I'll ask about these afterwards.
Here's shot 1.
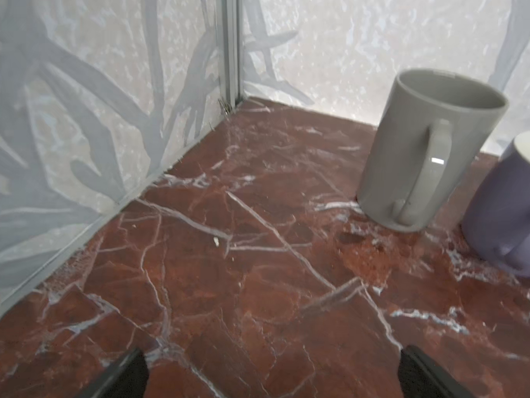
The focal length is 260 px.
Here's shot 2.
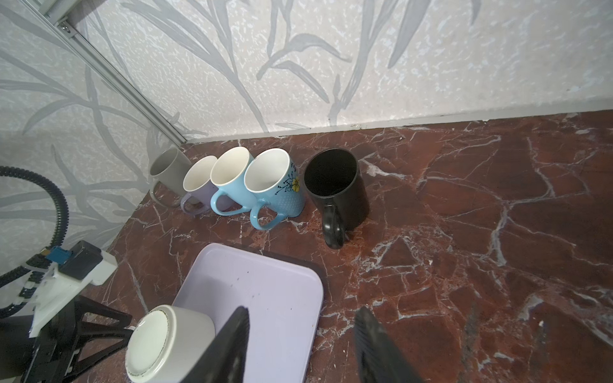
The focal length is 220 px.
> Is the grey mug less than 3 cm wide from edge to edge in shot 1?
No.
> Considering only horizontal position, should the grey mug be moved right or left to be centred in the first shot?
Left.
